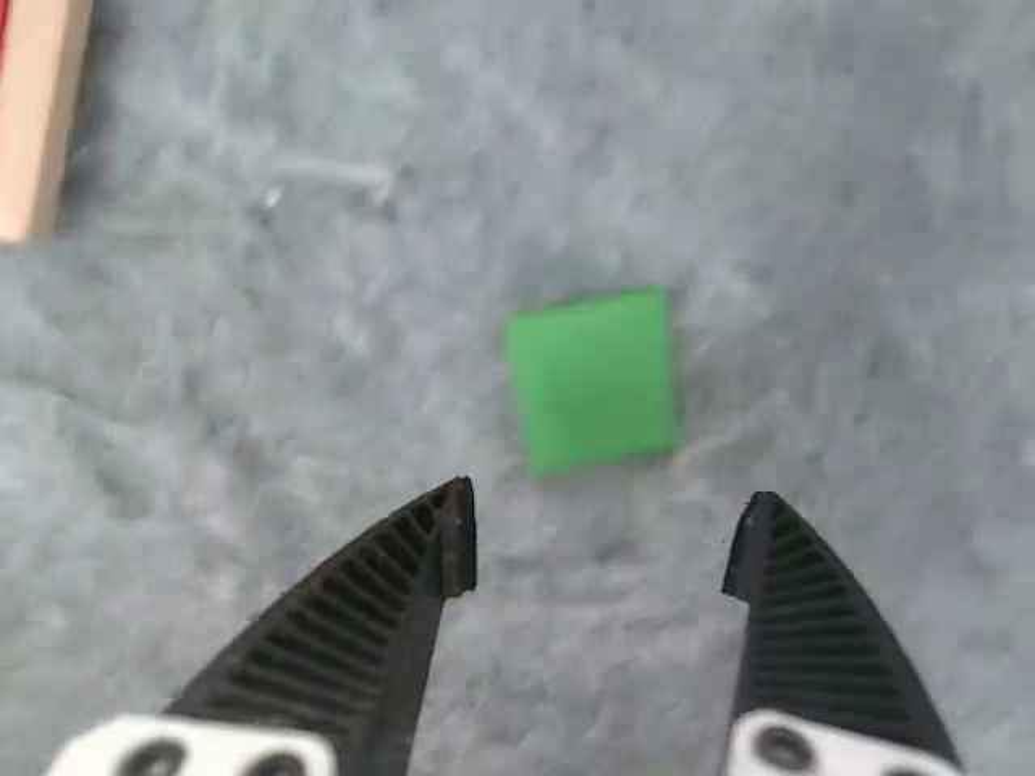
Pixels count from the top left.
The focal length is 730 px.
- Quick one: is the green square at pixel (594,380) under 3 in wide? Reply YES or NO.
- YES
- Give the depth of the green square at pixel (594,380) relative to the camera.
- 16.5 cm.
